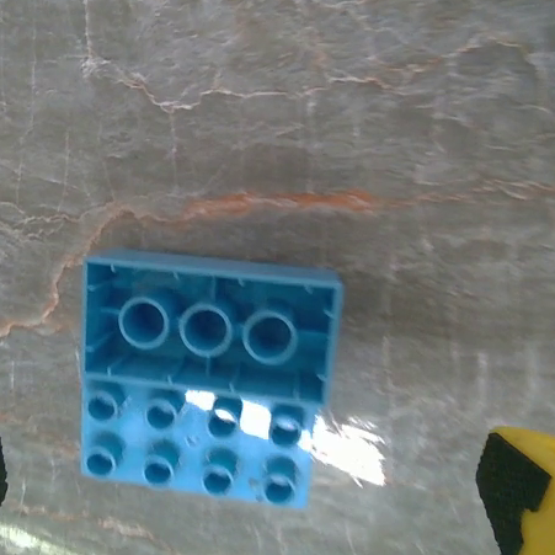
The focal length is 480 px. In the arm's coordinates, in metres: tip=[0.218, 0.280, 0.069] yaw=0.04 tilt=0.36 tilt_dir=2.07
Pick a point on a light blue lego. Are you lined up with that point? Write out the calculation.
Light blue lego: pixel (207, 357)
Spot straight below the gripper: (258, 395)
Error right in the image ≈ -0.015 m
Error up in the image ≈ 0.008 m
Image right, in the arm's axes = (cos(yaw), sin(yaw)) = (cos(0.04), sin(0.04)) = (0.999, 0.040)
Image up, in the arm's axes = (-sin(yaw), cos(yaw)) = (-0.040, 0.999)
Move = error right × image right + error up × image up = -0.015 × (0.999, 0.040) + 0.008 × (-0.040, 0.999) = (-0.015, 0.007) m
Goal = tip + move = (0.218, 0.280) + (-0.015, 0.007) = (0.203, 0.287) m
Distance to move = √((-0.015)² + 0.007²) = 0.017 m
Lined up (within 0.02 m)? 0.017 < 0.02, so yes
